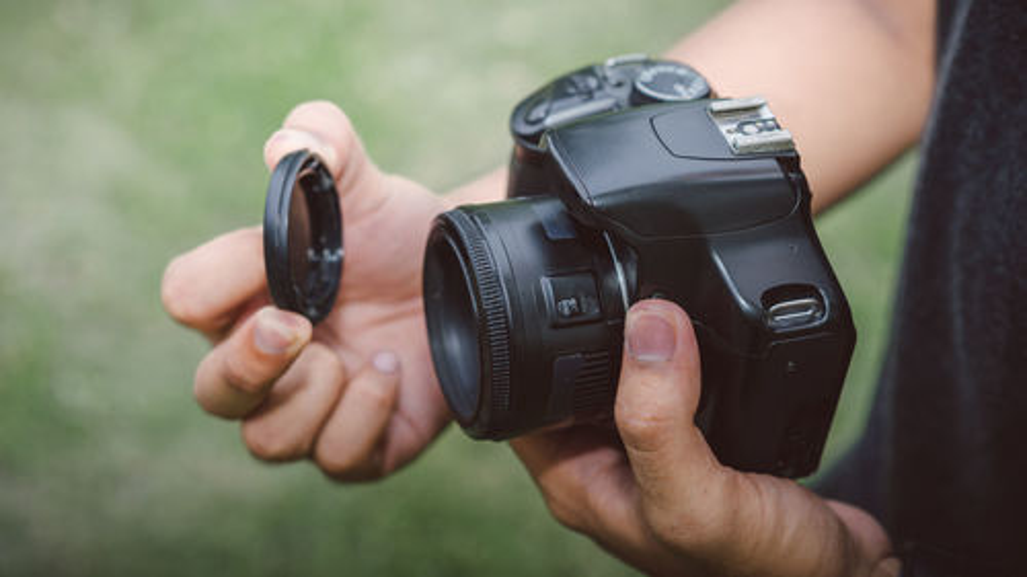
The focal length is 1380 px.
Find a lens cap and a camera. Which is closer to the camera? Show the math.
Lens cap: at (302, 237), depth ≈ 46.2 cm
Camera: at (637, 245), depth ≈ 38.4 cm
Comparison: 38.4 < 46.2
Closer: camera
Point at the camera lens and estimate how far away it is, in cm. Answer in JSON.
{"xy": [522, 315], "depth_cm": 39.6}
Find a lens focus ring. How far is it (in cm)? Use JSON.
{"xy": [487, 306], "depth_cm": 39.5}
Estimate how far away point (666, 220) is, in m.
0.380
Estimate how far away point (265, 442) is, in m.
0.473
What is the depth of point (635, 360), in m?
0.377
